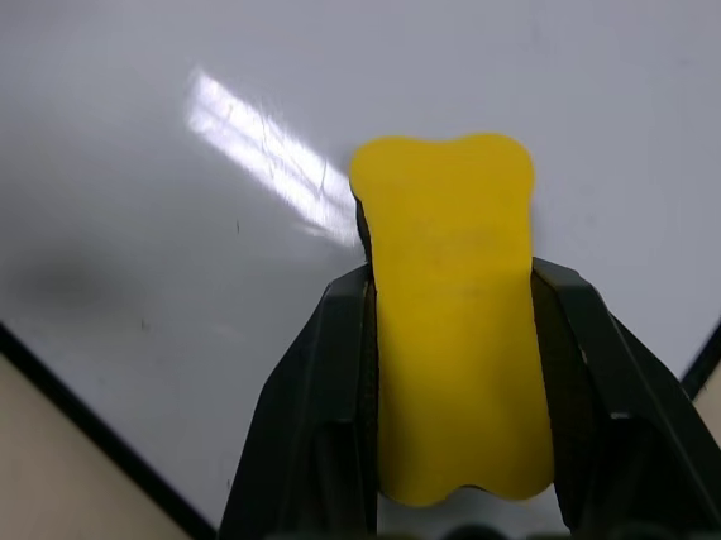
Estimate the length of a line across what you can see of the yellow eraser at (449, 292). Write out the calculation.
Actual span: about 6.2 cm
Edges: (439, 143), (463, 484)
Span in the image = sqrt((463 - 439)^2 + (484 - 143)^2) = 342 px
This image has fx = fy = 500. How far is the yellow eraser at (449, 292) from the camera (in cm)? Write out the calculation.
Depth = focal length * actual span / span in the image = 500 * 6.2 / 342 = 9.1 cm
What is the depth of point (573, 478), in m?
0.070
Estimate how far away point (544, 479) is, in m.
0.079
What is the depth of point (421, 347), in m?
0.085
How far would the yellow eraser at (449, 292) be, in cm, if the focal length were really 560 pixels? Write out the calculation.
Depth = focal length * actual span / span in the image = 560 * 6.2 / 342 = 10.2 cm
